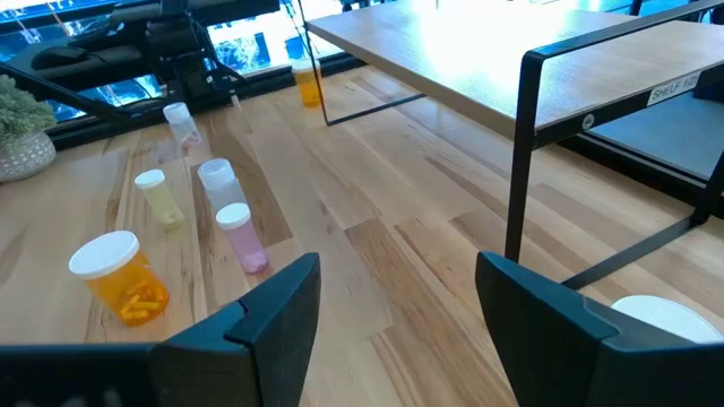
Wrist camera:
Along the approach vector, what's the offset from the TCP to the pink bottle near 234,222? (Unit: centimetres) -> The pink bottle near 234,222: 16.9 centimetres.
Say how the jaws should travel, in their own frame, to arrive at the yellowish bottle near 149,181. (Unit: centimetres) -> Move the gripper 22.9 centimetres left, 4.9 centimetres down and 25.1 centimetres forward.
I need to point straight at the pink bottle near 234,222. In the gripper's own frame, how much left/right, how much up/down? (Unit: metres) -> To center the pink bottle near 234,222 on the tool axis, the gripper moves 0.117 metres left and 0.058 metres down.
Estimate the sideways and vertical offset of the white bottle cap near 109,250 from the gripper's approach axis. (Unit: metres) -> You'd move 0.204 metres left and 0.070 metres down.
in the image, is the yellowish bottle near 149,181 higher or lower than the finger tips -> In the image, the yellowish bottle near 149,181 appears higher than the finger tips.
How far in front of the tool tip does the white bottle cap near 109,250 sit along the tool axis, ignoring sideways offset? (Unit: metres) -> Around 0.144 metres to go.
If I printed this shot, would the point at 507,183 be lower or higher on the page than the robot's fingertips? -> The point at 507,183 is higher in the shot.
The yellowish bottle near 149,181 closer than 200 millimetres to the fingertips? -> No.
